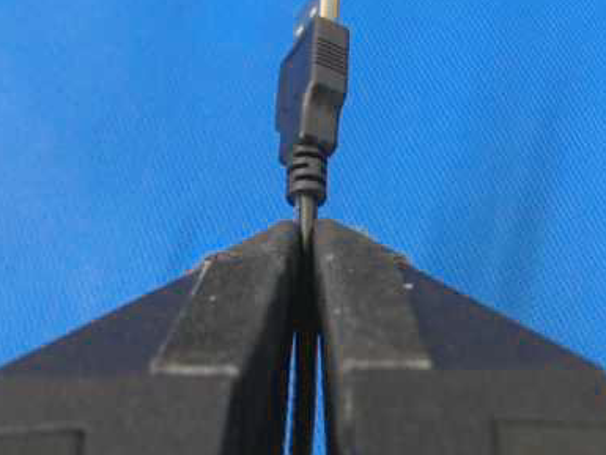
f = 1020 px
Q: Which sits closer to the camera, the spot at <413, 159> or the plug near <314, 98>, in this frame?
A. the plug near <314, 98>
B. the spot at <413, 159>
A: A
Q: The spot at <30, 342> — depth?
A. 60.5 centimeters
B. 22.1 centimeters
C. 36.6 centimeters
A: B
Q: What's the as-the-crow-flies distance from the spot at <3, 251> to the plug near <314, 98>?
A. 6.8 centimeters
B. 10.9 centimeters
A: B
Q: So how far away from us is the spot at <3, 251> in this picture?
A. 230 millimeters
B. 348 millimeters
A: A
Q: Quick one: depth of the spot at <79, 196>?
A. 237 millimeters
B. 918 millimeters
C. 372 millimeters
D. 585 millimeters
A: A
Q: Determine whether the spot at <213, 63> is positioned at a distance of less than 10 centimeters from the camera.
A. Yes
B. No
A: B
